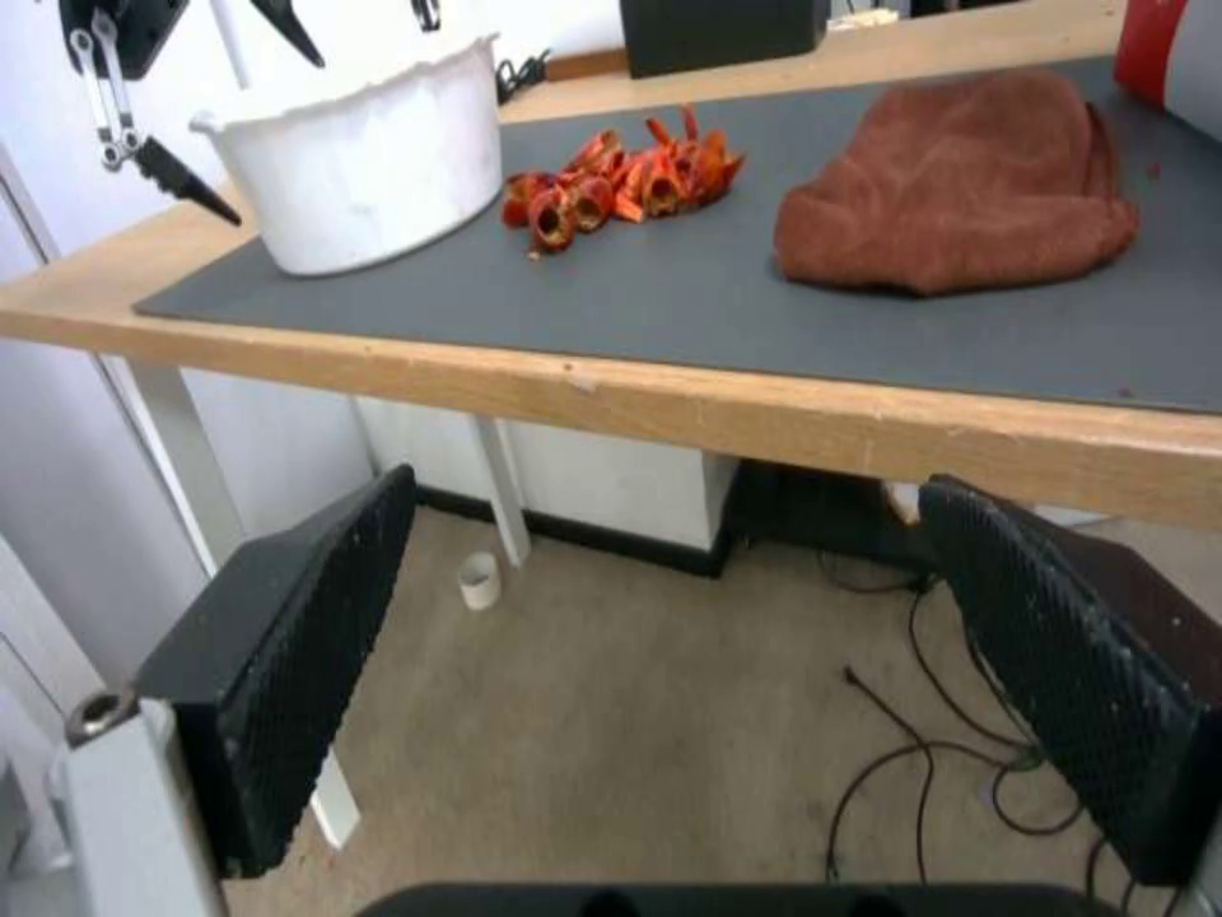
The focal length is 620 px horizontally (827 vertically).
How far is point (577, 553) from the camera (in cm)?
140.7
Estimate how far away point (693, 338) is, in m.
0.27
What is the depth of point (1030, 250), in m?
0.24
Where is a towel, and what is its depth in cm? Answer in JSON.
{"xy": [956, 190], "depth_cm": 28.1}
